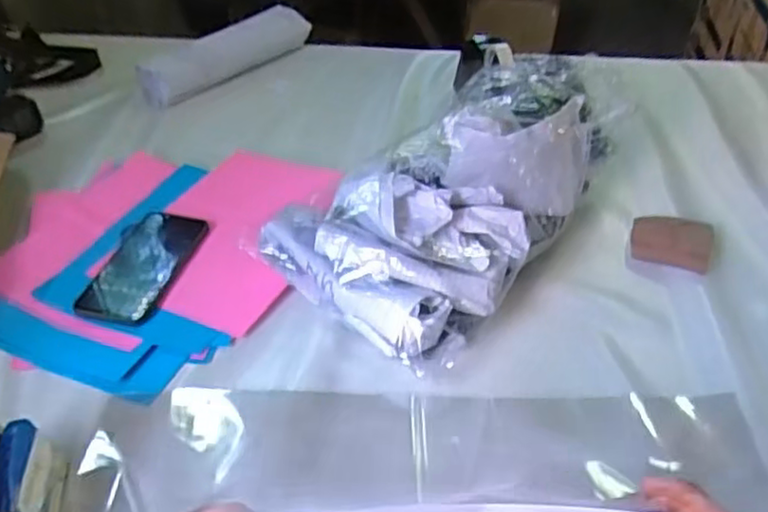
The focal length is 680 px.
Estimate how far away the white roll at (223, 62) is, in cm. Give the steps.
Edges: (142, 93), (306, 20)
True span across the line of sight ≈ 29.1 cm
Span in the image = √((306 − 142)² + (93 − 20)²) = 180 px
Distance from the camera = focal length × true span / span in the image = 680 × 29.1 / 180 = 109.9 cm
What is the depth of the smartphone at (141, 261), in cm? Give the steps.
Edges: (179, 215), (103, 321)
True span across the line of sight ≈ 14.9 cm
Span in the image = √((179 − 103)² + (321 − 215)²) = 130 px
Distance from the camera = focal length × true span / span in the image = 680 × 14.9 / 130 = 77.9 cm
